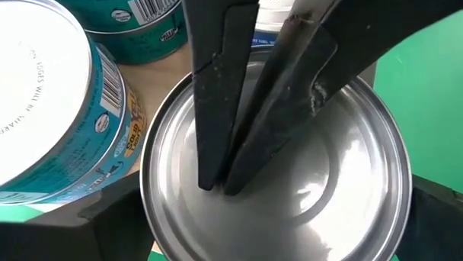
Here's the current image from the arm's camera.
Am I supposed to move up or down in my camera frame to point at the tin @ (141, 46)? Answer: up
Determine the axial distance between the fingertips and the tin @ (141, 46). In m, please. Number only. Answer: 0.053
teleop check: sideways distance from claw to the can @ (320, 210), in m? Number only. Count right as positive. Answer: +0.014
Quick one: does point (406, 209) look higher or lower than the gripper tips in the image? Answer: lower
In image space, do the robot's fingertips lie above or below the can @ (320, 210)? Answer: above
